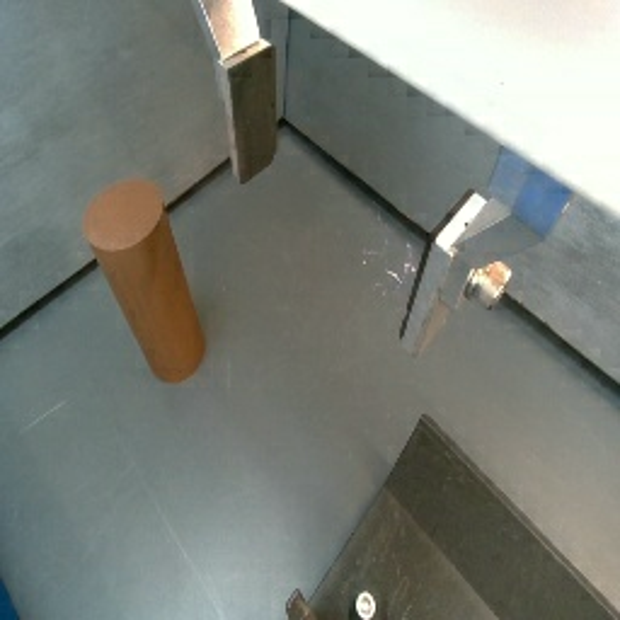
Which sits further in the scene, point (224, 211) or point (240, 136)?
point (224, 211)

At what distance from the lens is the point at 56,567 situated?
0.21m

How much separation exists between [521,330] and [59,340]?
34.3 centimetres

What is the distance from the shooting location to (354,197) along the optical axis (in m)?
0.35

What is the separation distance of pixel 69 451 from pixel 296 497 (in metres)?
0.15

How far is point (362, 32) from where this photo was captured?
82 millimetres

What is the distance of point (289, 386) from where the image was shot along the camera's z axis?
260mm

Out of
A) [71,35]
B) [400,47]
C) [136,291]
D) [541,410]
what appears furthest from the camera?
[71,35]

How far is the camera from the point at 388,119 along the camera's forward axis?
1.020 feet

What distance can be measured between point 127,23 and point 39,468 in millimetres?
257

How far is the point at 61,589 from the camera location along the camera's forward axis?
0.20 m

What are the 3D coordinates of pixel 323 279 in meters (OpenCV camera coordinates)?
(0.016, -0.020, 0.302)

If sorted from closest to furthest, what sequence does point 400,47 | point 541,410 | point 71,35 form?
1. point 400,47
2. point 541,410
3. point 71,35

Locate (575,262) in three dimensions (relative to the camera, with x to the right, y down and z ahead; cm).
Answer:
(17.4, -2.4, 24.0)

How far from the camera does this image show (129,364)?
26.9 cm

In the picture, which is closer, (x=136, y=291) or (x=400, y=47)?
(x=400, y=47)

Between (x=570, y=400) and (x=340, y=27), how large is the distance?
0.26m

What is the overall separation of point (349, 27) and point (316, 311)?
21.0 centimetres

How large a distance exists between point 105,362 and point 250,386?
107 millimetres

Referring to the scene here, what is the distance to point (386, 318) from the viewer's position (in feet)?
0.94

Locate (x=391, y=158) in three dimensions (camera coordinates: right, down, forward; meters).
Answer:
(0.075, -0.098, 0.322)

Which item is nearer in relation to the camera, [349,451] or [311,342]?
[349,451]

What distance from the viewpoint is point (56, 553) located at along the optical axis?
0.701ft
